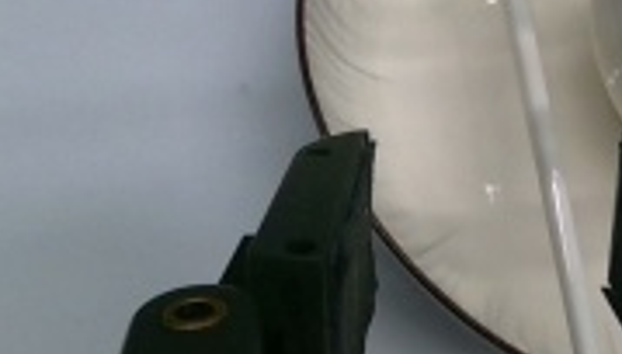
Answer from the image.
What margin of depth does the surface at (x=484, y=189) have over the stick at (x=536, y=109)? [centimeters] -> The gap is 2.6 cm.
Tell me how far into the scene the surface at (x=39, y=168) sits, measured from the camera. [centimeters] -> 18.6 cm.
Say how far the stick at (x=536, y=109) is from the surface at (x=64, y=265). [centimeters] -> The distance is about 11.0 cm.
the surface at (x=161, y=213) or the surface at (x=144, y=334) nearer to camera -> the surface at (x=144, y=334)
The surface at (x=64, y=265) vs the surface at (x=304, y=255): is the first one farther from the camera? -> yes
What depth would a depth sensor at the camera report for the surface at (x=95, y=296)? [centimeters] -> Roughly 17.4 cm from the viewpoint.
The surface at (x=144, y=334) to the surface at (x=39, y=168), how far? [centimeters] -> About 12.3 cm, straight-line.
